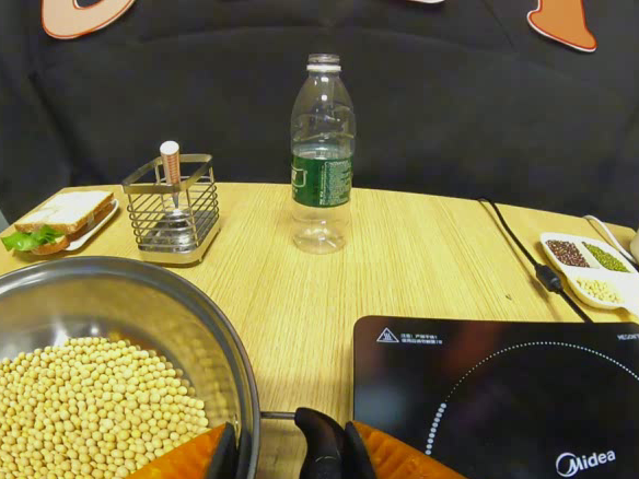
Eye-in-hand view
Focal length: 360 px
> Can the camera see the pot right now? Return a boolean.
true
